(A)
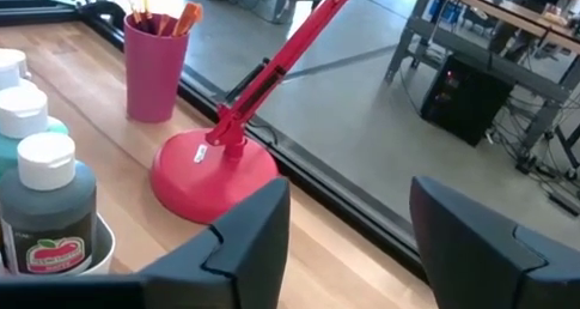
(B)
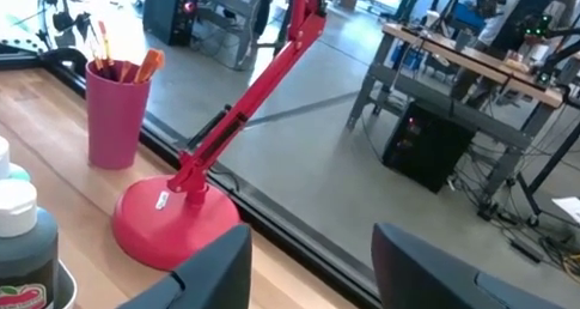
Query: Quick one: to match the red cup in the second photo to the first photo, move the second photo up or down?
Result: up
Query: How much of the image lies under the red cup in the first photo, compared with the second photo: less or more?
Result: more
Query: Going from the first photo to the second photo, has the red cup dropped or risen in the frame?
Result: dropped
